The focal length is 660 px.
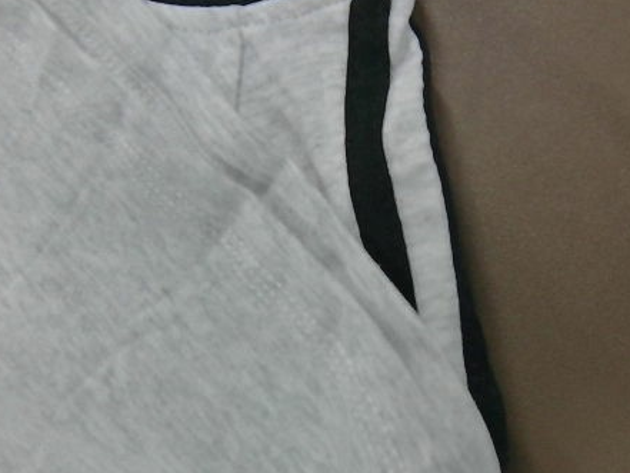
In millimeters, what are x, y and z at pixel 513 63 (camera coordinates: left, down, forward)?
(-52, -45, 170)

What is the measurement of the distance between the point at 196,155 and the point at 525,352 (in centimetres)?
10.4

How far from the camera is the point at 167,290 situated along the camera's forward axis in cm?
18.9

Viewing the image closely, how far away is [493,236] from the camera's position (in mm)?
169

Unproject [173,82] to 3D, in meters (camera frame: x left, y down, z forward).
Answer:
(0.040, -0.043, 0.193)

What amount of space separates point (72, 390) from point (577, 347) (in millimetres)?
139

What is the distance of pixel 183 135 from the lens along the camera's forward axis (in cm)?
19.1

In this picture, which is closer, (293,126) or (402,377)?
(402,377)

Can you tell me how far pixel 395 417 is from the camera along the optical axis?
15.8cm

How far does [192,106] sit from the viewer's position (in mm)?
191

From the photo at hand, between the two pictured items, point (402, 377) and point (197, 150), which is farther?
point (197, 150)

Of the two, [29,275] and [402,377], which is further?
[29,275]

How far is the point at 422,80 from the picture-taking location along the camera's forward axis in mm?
175

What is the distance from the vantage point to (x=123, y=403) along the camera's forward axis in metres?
0.188

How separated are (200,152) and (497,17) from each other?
88 mm

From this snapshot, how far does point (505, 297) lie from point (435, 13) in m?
0.078

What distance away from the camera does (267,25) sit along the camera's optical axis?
18.7 cm

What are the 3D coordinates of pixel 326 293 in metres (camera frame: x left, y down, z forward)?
(-0.003, 0.015, 0.174)

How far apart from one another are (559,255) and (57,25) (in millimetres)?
158

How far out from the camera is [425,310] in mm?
169
